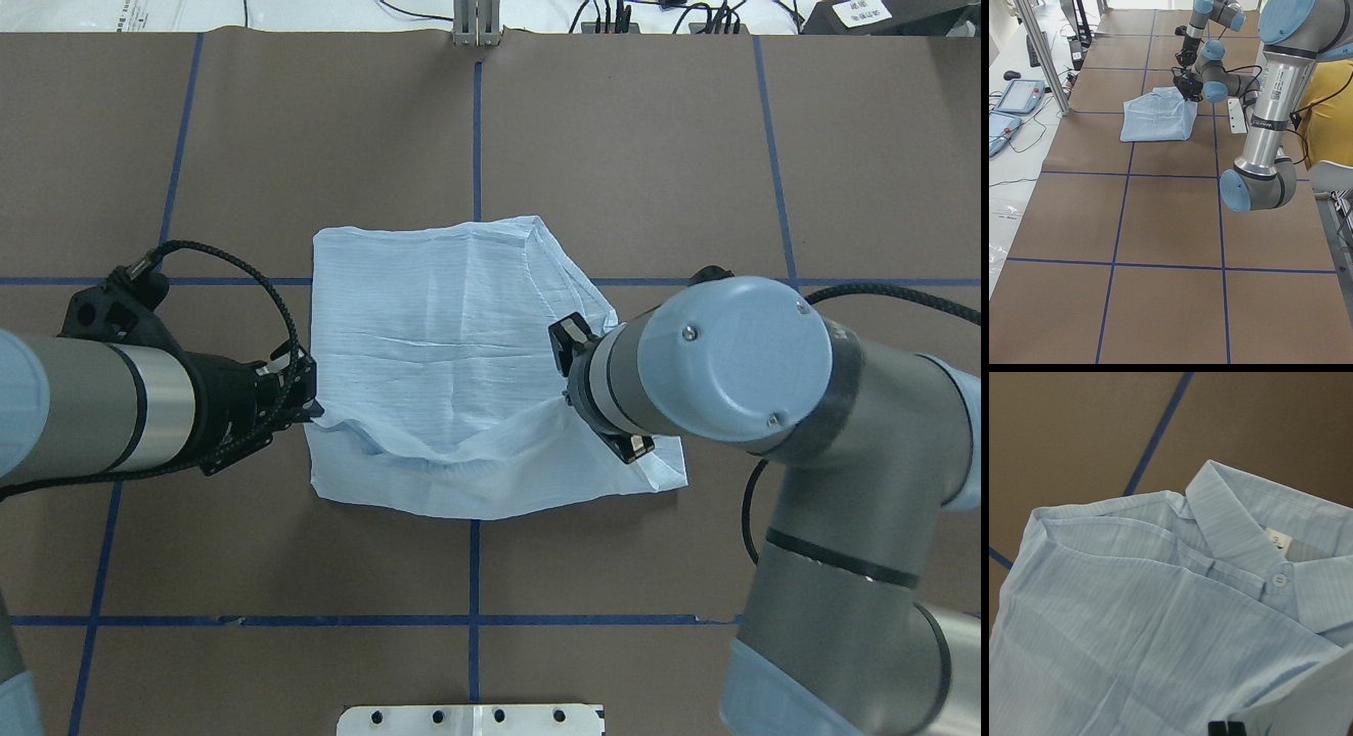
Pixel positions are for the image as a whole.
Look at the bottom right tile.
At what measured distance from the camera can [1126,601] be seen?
0.36 meters

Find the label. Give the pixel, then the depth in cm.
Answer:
(1279, 539), 30.6 cm

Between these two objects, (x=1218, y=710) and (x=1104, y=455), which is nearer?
(x=1218, y=710)

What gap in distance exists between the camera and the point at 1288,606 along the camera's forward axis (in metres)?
0.30

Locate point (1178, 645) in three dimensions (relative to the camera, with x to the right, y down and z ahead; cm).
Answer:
(0.7, 8.7, 33.4)

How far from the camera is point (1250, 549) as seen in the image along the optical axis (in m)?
0.31

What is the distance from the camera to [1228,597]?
318mm

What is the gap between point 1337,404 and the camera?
29.9cm

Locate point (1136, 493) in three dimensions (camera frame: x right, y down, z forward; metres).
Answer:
(-0.035, -0.062, 0.365)

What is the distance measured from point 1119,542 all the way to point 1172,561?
61 millimetres

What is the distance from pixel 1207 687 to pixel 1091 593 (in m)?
0.15

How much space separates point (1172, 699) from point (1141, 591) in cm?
10.7

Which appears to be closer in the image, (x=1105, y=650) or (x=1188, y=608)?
(x=1188, y=608)

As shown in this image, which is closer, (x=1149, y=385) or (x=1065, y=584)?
(x=1149, y=385)

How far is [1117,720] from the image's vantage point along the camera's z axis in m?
0.35

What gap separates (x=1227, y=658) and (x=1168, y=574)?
96 millimetres

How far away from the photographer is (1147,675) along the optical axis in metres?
0.34

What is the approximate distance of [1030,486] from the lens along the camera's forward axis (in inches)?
16.43
